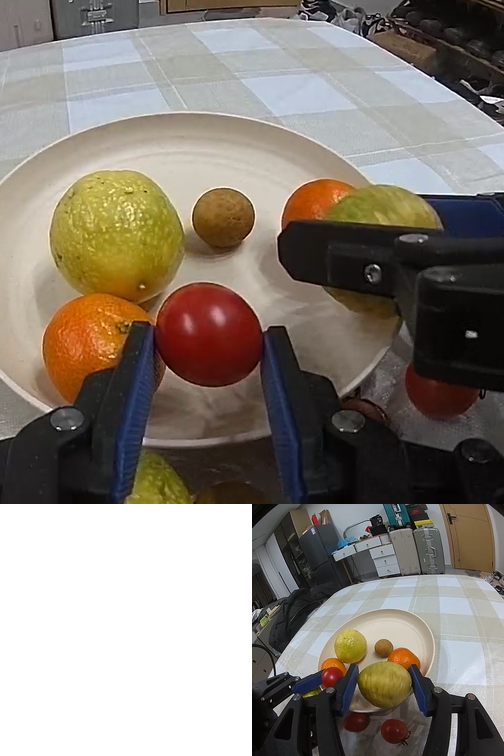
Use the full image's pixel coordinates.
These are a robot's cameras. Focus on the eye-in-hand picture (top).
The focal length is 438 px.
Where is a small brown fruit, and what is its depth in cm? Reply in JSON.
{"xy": [223, 219], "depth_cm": 22.6}
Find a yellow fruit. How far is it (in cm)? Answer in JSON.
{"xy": [117, 233], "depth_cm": 16.8}
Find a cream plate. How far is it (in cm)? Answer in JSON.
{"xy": [163, 140], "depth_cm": 29.6}
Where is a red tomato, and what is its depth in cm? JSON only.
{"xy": [209, 342], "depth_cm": 11.2}
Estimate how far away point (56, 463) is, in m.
0.064
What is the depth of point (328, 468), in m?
0.067
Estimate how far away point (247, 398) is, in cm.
17.3
